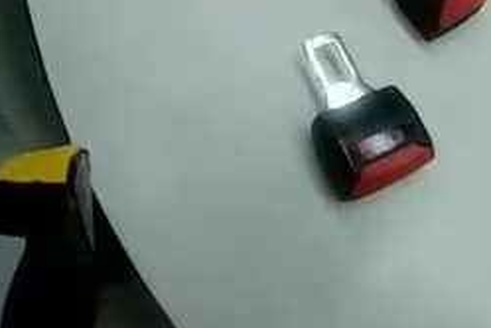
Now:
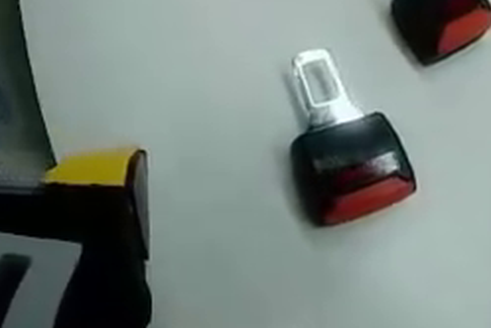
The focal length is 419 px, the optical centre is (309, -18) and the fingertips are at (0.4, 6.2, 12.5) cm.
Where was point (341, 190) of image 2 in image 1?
[365, 163]
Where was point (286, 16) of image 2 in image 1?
[291, 6]
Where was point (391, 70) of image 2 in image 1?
[396, 46]
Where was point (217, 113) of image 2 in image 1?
[235, 100]
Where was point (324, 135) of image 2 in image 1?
[342, 112]
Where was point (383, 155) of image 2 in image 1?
[401, 126]
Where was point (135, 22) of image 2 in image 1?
[145, 21]
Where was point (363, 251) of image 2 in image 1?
[388, 222]
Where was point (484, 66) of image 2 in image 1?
[483, 38]
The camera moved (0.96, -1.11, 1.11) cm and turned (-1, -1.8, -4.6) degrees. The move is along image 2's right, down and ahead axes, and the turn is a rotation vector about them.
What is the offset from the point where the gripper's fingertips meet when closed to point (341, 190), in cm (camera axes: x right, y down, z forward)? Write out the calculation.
In image 1: (365, 163)
Lens distortion: too large to triangulate
Depth: about 17.1 cm
Right of the camera: about 1.4 cm
Down from the camera: about 9.3 cm
Offset = (right, down, depth) - fingertips = (1.4, 9.3, 17.1) - (0.4, 6.2, 12.5) = (1.0, 3.1, 4.6) cm
If I closed now, would that point be between the fingertips? no
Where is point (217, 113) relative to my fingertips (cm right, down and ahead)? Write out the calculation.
In image 1: (235, 100)
Lens distortion: too large to triangulate
Depth: about 20.5 cm
Right of the camera: about -4.7 cm
Down from the camera: about 6.8 cm
Offset = (right, down, depth) - fingertips = (-4.7, 6.8, 20.5) - (0.4, 6.2, 12.5) = (-5.1, 0.6, 8.0) cm
If I closed now, would that point be between the fingertips? no
